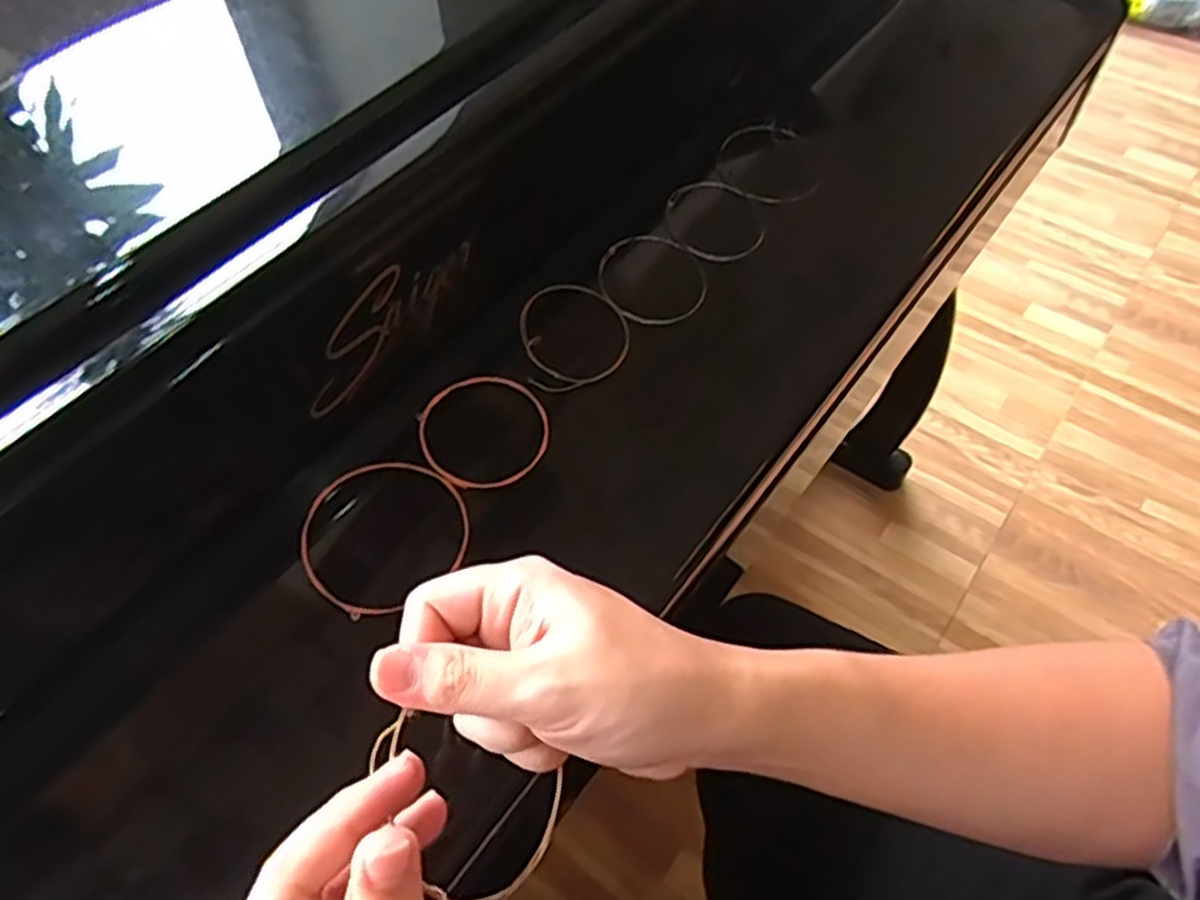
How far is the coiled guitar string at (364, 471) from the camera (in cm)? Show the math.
Edges: (299, 538), (470, 538)
True size ≈ 8.6 cm
Size in the image = 470 - 299 = 171 px
Focal length ≈ 790 px
Distance = focal length * true size / size in the image = 790 * 8.6 / 171 = 39.7 cm
